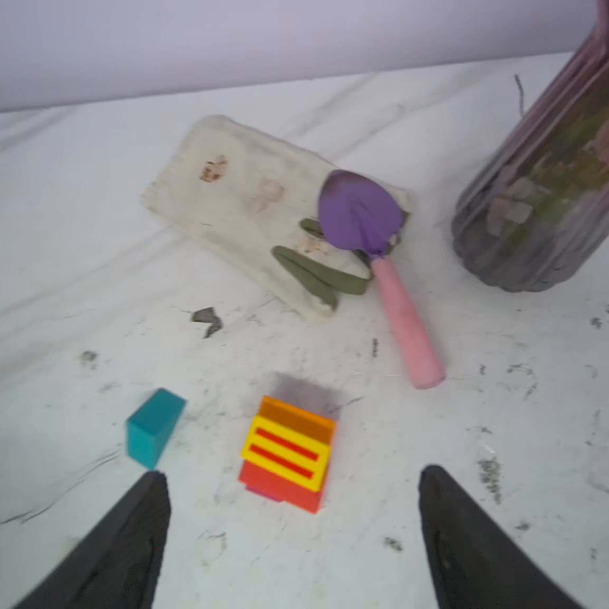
What does the teal block measure across? Use a full sentence.
=> The teal block is approximately 0.035m in width.
Give the depth of the teal block relative to the camera. Use a full sentence.
=> The depth at the teal block is 0.290m.
Depth estimate for the pink handle, please. Use a full sentence.
=> In camera coordinates, the pink handle has a depth of 0.264m.
